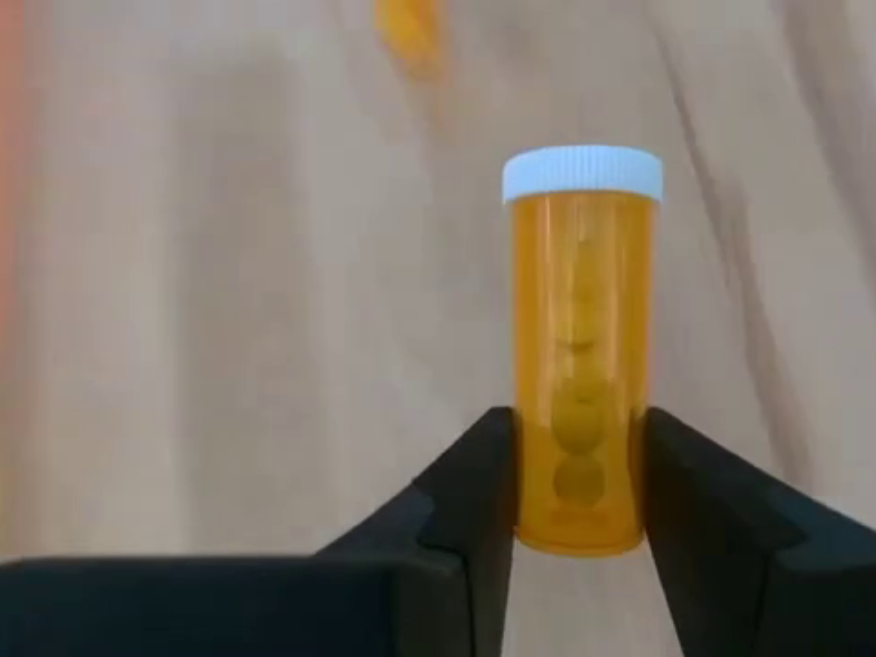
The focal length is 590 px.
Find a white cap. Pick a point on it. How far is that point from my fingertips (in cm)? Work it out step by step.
Where the fingertips would meet: pixel (579, 437), depth ≈ 11.0 cm
White cap: pixel (583, 174), depth ≈ 8.9 cm
Ahead = object depth − fingertip depth = 8.9 − 11.0 = -2.1 cm
Right of the fingertips ≈ -0.1 cm
Down from the fingertips ≈ -4.3 cm
Total distance = √(ahead² + right² + down²) = √((-2.1)² + (-0.1)² + (-4.3)²) = 4.8 cm
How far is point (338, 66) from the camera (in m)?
0.216
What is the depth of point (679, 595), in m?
0.083
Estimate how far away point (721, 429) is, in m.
0.184
